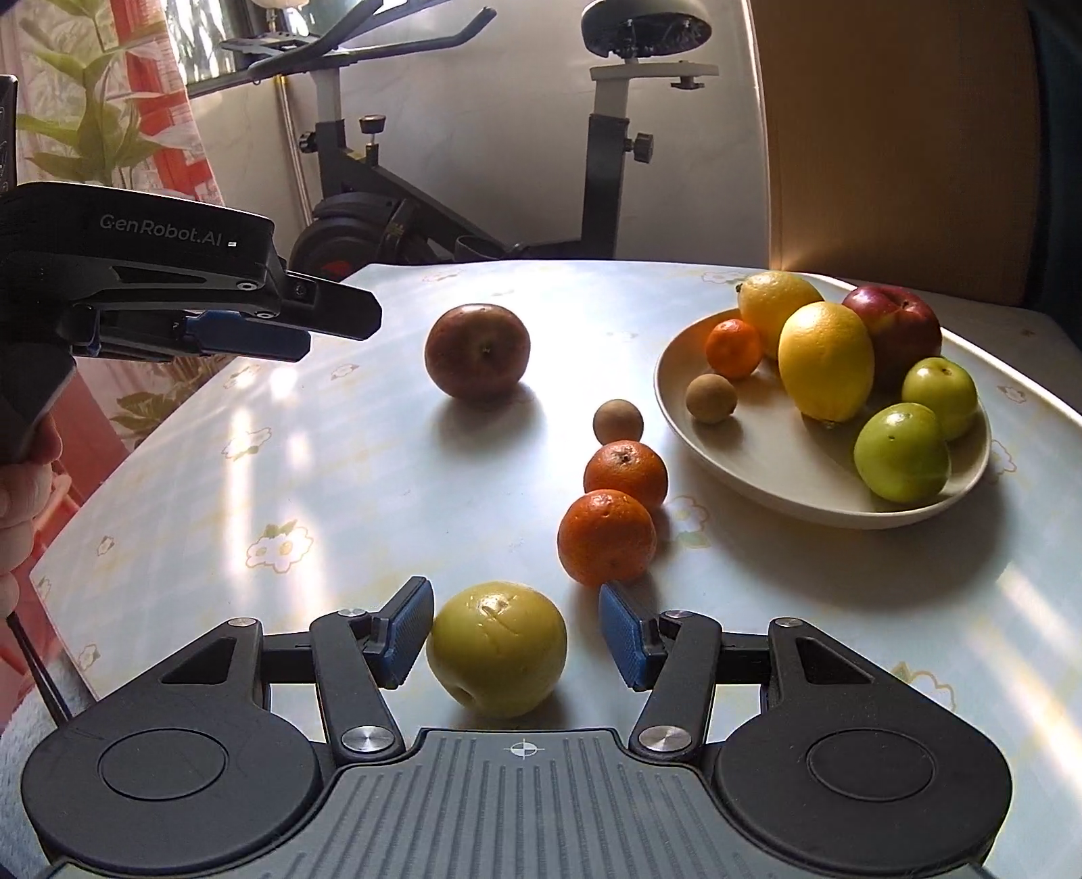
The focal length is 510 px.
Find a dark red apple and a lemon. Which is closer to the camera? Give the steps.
Dark red apple: at (479, 346), depth ≈ 28.8 cm
Lemon: at (824, 349), depth ≈ 20.3 cm
Depths: 20.3 < 28.8
Closer to the camera: lemon
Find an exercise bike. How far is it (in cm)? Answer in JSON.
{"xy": [370, 215], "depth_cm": 89.8}
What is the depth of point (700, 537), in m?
0.207
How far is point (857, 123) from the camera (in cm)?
29.6
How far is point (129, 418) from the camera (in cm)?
62.4
